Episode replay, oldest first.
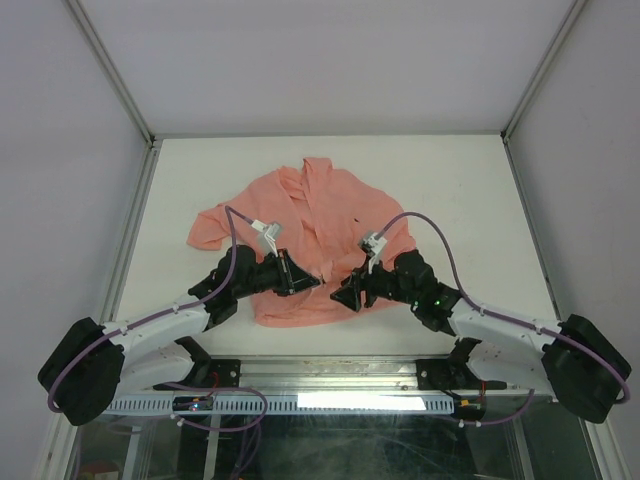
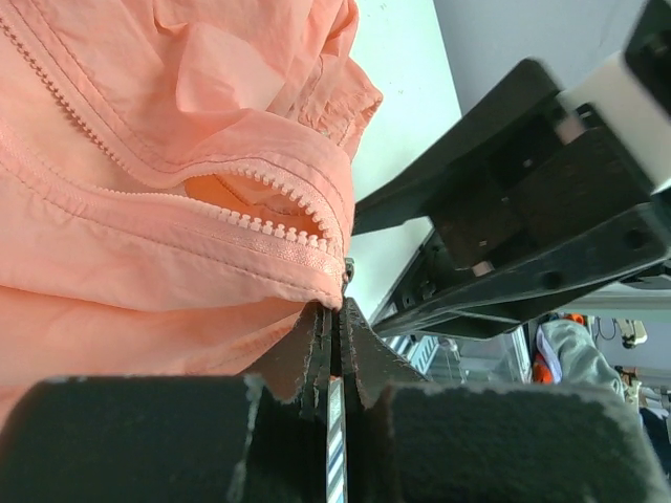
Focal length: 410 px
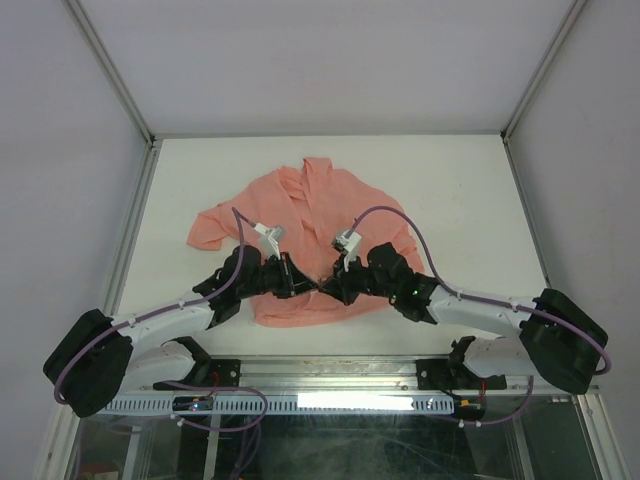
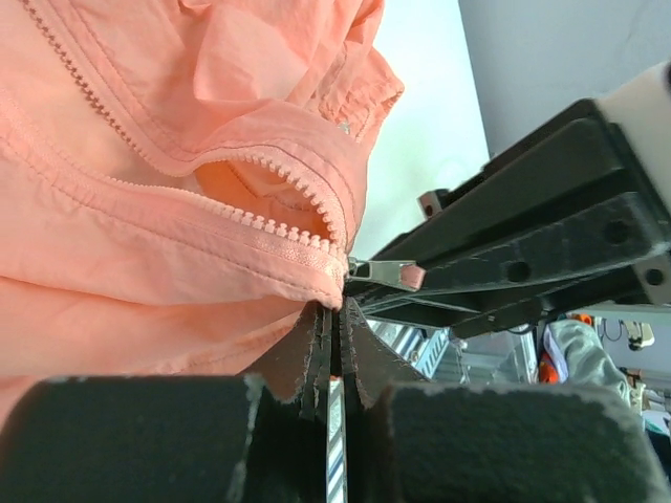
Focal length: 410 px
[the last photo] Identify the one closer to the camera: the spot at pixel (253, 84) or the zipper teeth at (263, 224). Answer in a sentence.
From the camera's viewpoint, the closer of the spot at pixel (253, 84) and the zipper teeth at (263, 224) is the zipper teeth at (263, 224).
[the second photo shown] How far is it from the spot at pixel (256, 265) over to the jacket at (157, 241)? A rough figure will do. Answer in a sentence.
distance from the spot at pixel (256, 265) to the jacket at (157, 241) is roughly 4 cm
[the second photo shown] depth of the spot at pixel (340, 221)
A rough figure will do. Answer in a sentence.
The image puts the spot at pixel (340, 221) at a depth of 14 cm.
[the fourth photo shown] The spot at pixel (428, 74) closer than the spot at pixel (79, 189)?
no
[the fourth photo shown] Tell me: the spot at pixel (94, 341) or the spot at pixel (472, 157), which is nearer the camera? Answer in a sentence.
In the depth comparison of the spot at pixel (94, 341) and the spot at pixel (472, 157), the closer one is the spot at pixel (94, 341).
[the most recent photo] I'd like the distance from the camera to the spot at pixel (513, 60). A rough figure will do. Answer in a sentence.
Seen from the camera, the spot at pixel (513, 60) lies at a depth of 62 cm.
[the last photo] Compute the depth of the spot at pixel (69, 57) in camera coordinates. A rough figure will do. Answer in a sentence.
The estimated depth of the spot at pixel (69, 57) from the camera is 18 cm.
